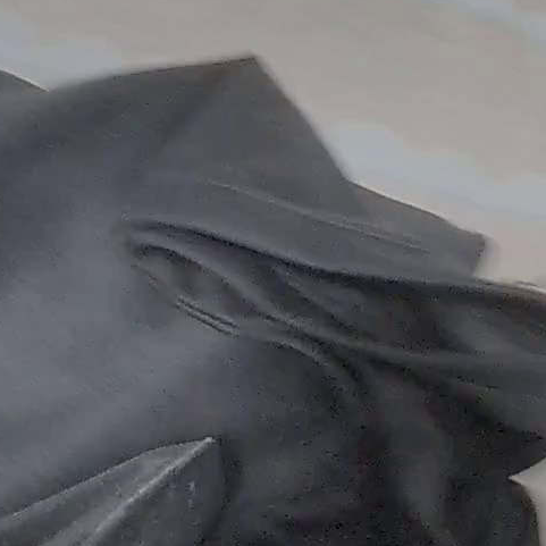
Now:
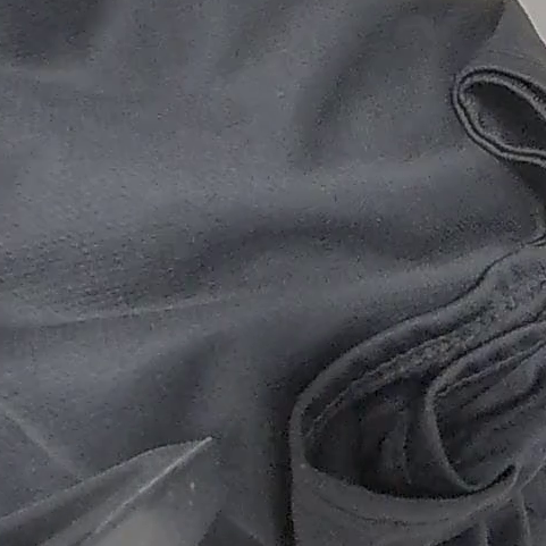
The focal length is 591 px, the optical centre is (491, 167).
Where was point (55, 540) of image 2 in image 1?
on the gripper
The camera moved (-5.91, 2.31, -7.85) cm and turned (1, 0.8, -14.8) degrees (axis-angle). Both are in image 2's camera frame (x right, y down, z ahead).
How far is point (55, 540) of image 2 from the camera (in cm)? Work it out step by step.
In image 1: it moves with the camera, so can't triangulate
Depth by eye ≈ 5.3 cm
